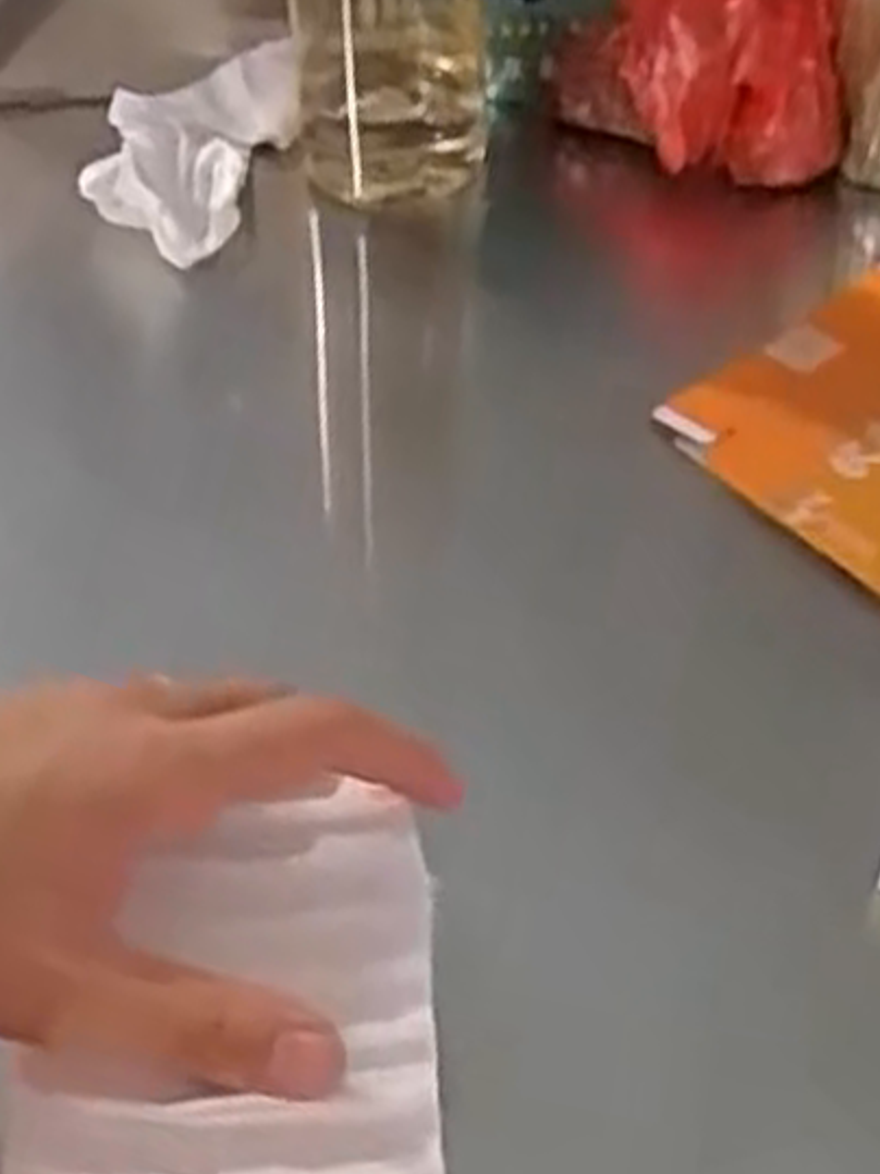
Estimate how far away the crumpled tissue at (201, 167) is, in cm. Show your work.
Edges: (292, 38), (157, 252)
Actual span ≈ 10.7 cm
Apparent span = √((292 - 157)² + (252 - 38)²) = 253 px
Focal length ≈ 1720 px
Depth = focal length × actual span / apparent span = 1720 × 10.7 / 253 = 72.7 cm
